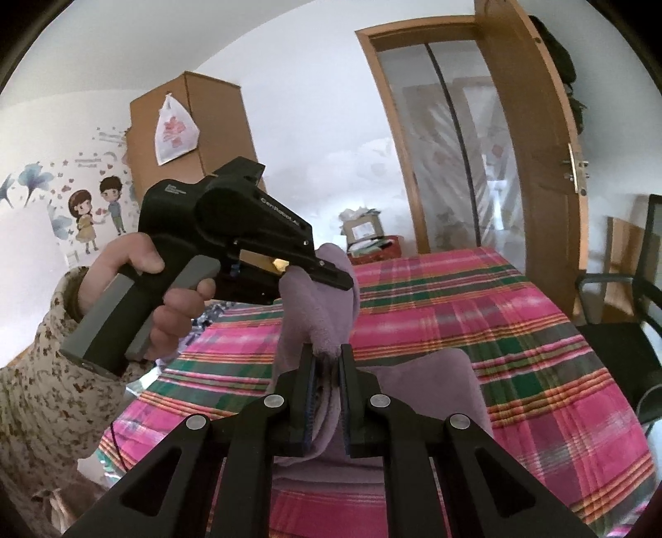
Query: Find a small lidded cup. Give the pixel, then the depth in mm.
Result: This photo doesn't show any small lidded cup.
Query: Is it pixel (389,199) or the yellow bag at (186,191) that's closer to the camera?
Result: The camera can't see the yellow bag from here.
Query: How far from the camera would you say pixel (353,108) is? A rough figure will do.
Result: Around 1310 mm
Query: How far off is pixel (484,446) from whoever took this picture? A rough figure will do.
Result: Around 50 mm
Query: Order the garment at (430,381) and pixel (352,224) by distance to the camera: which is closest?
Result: The garment at (430,381)
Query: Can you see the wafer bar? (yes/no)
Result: No
